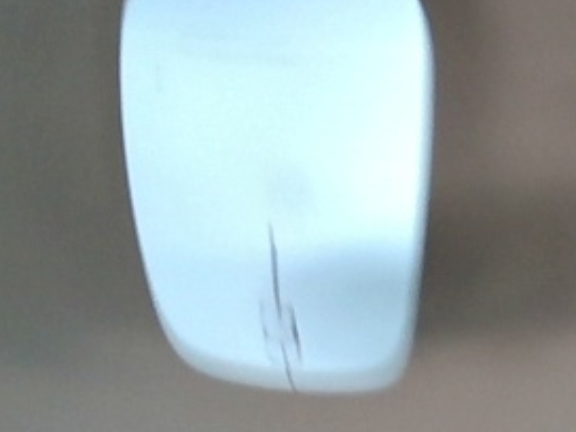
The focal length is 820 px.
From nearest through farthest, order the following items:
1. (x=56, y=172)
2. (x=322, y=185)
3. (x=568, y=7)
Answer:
(x=568, y=7) → (x=322, y=185) → (x=56, y=172)

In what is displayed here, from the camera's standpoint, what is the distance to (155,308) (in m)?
0.221

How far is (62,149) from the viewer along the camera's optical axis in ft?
0.646

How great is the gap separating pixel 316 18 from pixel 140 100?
39 millimetres

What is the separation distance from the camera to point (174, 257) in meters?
0.193

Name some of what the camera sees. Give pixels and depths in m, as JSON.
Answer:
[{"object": "mouse", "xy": [278, 153], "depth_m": 0.174}]

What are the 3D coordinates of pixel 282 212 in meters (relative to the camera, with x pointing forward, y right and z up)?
(0.181, -0.001, 0.001)

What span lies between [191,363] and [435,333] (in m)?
0.064

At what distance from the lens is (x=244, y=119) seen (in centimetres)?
17.1

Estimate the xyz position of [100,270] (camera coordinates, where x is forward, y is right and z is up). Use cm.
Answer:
(21.6, -4.6, -1.4)

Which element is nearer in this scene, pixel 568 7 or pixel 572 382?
pixel 568 7

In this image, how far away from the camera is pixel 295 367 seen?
209mm

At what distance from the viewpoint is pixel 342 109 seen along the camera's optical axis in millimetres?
168

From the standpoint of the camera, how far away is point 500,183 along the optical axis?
0.594 feet

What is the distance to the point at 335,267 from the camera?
0.616 feet

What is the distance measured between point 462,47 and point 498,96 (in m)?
0.013

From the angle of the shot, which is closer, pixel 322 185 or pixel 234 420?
pixel 322 185

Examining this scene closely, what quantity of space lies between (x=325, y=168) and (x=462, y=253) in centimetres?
4.4
